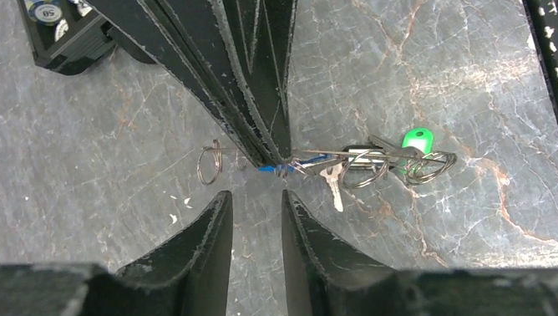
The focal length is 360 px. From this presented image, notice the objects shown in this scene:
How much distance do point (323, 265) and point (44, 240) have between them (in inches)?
19.03

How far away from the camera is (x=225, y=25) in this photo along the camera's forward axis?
99mm

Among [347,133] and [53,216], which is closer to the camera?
[347,133]

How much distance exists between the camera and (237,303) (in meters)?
0.354

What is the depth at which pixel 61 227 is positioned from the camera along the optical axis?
43.5 centimetres

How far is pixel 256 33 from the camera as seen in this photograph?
120 mm

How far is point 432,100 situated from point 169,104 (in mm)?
264

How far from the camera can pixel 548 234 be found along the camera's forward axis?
10.95 inches

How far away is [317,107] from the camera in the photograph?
339mm

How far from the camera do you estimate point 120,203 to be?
0.407m

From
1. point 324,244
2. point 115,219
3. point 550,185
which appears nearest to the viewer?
point 324,244

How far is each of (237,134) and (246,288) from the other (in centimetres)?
26.5

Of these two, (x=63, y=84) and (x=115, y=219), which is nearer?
(x=115, y=219)

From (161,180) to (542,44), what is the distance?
0.365 m

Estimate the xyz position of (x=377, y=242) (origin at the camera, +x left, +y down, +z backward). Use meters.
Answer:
(-0.085, 0.073, -0.316)

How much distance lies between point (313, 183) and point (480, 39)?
182mm

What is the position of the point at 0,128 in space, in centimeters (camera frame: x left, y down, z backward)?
(39.0, -4.2, -48.2)

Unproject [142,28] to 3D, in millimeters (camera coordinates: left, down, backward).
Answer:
(39, -37, -101)

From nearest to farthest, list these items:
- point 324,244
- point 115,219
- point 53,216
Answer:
1. point 324,244
2. point 115,219
3. point 53,216

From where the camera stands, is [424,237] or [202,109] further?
[202,109]

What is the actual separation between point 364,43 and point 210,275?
29.3 centimetres

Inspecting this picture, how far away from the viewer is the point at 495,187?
290mm

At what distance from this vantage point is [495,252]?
0.945 feet
